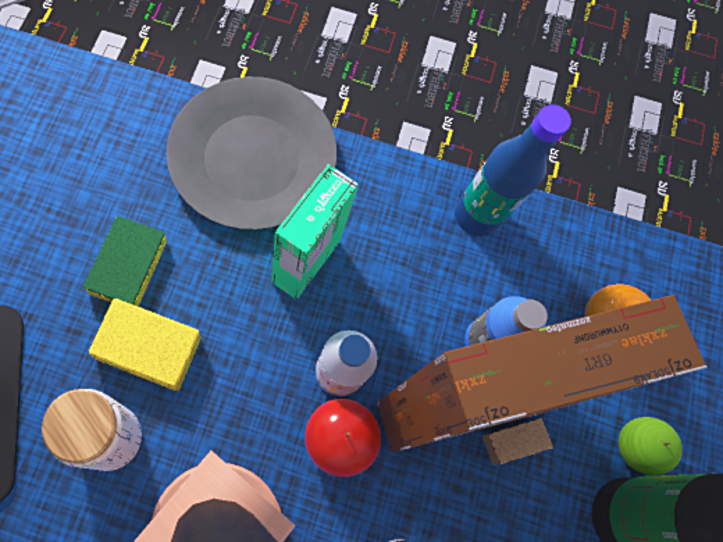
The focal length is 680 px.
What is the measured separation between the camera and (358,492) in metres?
0.755

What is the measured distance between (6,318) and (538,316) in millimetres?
584

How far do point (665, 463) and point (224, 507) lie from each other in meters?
0.479

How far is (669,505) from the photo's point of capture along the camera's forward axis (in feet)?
2.147

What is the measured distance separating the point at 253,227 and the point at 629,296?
430 millimetres

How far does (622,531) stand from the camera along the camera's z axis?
0.728m

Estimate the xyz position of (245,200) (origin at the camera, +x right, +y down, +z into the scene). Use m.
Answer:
(-0.146, -0.088, 0.837)

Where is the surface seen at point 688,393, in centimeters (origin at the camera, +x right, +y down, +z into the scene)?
(37.4, 14.2, 84.8)

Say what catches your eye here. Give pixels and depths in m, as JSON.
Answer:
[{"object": "box", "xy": [312, 231], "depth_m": 0.663}, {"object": "plate", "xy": [249, 150], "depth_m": 0.859}]

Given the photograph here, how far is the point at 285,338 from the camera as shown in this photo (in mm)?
796

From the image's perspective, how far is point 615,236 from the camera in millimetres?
899

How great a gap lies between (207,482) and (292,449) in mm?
172

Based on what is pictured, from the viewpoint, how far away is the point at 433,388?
560mm

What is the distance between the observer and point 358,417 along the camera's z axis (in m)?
0.711

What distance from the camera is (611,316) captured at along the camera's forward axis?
54.0cm
